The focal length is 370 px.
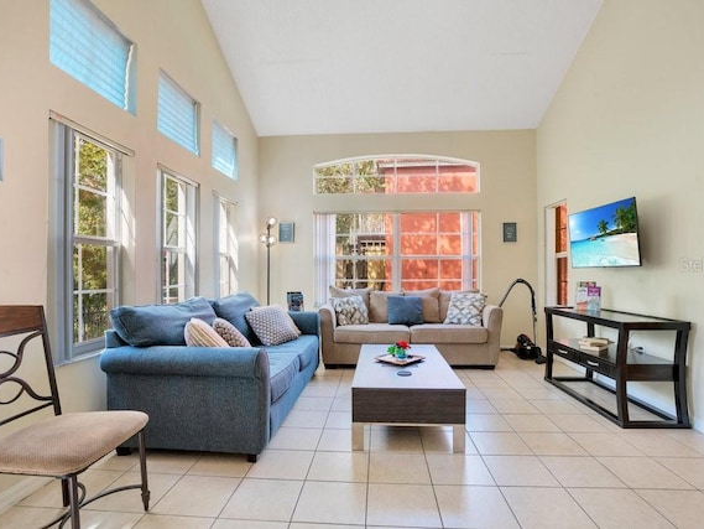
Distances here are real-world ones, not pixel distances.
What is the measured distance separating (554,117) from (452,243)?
202 cm

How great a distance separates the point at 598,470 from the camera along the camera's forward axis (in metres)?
2.09

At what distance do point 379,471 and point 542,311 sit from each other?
12.6 ft

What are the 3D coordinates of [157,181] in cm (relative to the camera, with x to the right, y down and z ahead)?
(-161, -69, 311)

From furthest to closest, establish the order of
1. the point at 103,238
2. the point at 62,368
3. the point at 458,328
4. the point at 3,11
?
the point at 458,328
the point at 103,238
the point at 62,368
the point at 3,11

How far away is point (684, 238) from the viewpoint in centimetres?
268

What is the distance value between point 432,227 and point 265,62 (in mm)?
2997

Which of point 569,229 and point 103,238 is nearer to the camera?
point 103,238

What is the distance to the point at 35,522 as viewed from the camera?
1.72 m

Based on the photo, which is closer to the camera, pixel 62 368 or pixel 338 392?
pixel 62 368

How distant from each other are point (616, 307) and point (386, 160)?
3.38 m

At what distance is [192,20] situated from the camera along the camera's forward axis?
3.58 m

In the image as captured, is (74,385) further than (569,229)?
No

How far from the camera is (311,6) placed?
3629 mm

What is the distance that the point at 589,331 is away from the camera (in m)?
3.71

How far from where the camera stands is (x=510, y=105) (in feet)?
15.5

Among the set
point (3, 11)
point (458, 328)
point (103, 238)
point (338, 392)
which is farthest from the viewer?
point (458, 328)

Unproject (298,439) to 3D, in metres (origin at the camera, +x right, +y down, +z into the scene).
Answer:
(-0.36, 1.18, 2.51)

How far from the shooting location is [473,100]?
4.67 meters

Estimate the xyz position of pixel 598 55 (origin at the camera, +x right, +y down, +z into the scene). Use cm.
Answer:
(244, -207, 364)

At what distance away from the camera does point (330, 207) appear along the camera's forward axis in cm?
537

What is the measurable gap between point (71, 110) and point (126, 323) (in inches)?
51.4

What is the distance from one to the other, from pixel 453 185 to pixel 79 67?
14.2 feet
